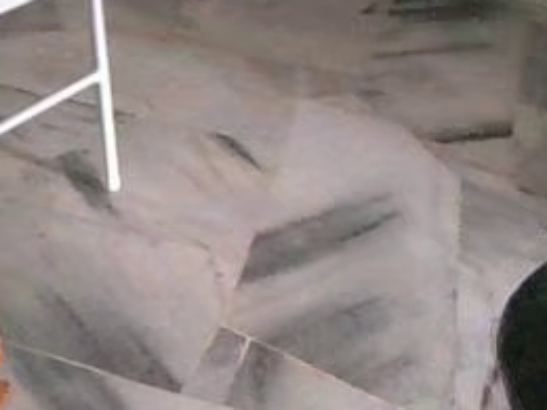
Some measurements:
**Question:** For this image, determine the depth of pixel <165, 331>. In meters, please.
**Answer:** Roughly 1.097 m from the viewpoint.

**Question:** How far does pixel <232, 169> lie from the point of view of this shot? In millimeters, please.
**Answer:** 1406 mm.

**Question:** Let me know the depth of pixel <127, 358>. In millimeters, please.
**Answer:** Depth: 1044 mm.

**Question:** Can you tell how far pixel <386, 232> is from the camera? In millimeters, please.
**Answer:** Around 1378 mm.

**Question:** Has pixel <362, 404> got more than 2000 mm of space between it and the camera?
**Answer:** no

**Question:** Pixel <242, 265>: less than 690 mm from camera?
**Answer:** no

